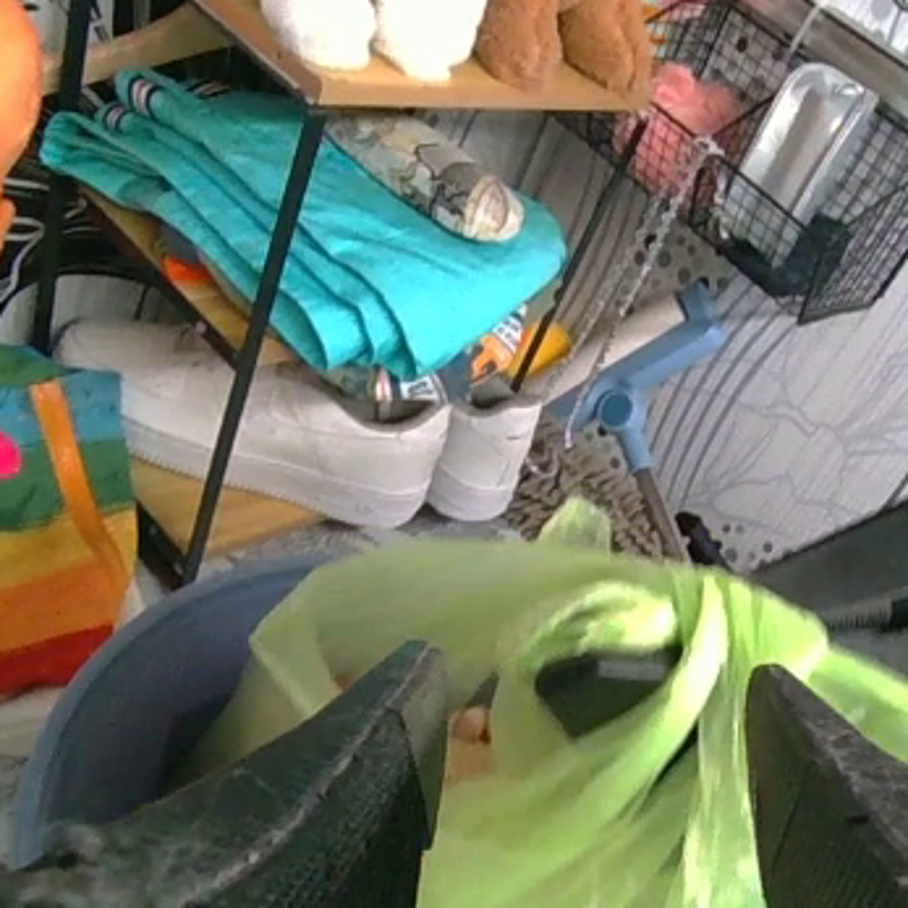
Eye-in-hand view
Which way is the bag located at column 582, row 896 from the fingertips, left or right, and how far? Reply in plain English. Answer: Seen from the wrist camera, the bag is offset from the fingertips by 0.3 centimetres left.
